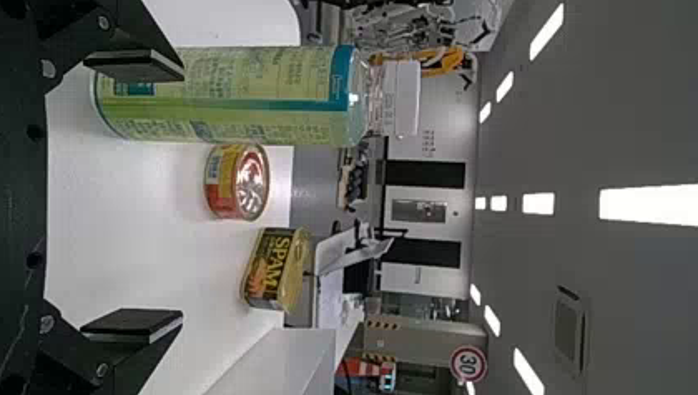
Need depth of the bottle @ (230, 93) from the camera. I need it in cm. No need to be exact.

The depth is 18 cm.

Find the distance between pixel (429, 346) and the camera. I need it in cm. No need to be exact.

Approximately 762 cm.

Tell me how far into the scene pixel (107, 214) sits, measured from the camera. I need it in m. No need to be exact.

Looks like 0.22 m.

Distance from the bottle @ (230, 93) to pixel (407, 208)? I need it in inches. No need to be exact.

Just about 376 in.

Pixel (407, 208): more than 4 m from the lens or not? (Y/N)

Y.

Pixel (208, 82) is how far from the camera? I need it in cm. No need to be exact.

About 19 cm from the camera.

